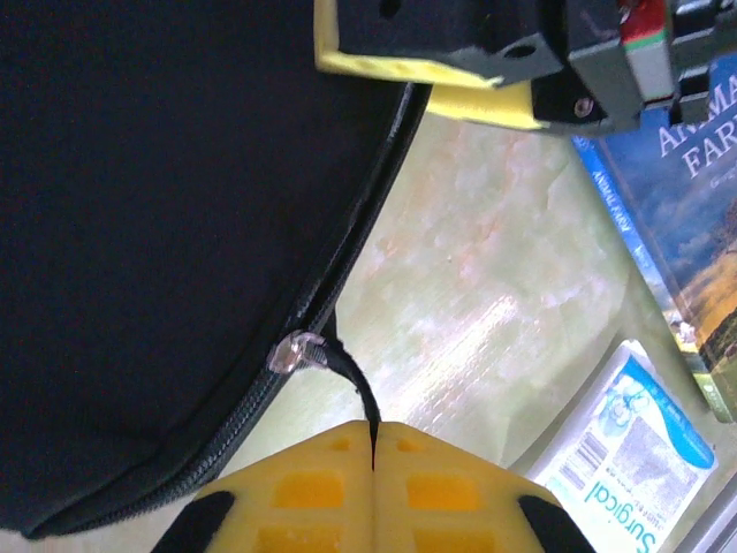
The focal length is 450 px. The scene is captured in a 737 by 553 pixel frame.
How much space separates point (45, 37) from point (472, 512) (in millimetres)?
193

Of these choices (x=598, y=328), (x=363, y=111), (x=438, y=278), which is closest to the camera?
(x=363, y=111)

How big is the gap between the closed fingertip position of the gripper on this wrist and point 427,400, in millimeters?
126

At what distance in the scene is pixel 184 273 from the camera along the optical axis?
174mm

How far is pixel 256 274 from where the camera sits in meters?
0.178

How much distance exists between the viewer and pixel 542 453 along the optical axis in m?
0.228

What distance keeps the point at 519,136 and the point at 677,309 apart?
12.3 centimetres

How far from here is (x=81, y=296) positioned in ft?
0.548

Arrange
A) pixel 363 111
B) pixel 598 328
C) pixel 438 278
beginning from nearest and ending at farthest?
1. pixel 363 111
2. pixel 438 278
3. pixel 598 328

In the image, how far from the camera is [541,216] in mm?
226

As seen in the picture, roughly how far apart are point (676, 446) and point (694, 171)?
148 millimetres

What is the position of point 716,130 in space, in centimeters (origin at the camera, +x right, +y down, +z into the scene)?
(18.2, -7.6, 23.4)

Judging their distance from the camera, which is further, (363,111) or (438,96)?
(363,111)

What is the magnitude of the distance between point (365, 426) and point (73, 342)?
13.7cm

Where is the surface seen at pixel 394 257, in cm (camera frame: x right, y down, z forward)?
(1.2, -0.8, 20.6)

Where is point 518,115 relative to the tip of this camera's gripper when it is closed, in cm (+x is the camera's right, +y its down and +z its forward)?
(4.4, -7.8, 4.1)

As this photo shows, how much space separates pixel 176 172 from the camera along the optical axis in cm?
17.0

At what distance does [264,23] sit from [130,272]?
0.353ft

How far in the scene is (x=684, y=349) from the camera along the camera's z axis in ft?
0.794

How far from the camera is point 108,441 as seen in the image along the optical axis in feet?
0.563

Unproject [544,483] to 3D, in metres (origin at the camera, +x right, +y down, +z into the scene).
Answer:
(0.087, 0.103, 0.222)

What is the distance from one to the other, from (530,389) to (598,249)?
0.082 m

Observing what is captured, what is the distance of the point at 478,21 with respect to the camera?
8.9cm

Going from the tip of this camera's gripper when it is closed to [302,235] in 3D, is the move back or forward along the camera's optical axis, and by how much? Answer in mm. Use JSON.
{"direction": "forward", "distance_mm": 83}

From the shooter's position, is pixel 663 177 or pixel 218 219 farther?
pixel 663 177

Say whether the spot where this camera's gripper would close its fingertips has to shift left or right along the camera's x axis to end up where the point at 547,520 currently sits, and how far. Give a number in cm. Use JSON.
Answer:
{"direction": "right", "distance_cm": 2.2}

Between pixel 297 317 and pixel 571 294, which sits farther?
pixel 571 294
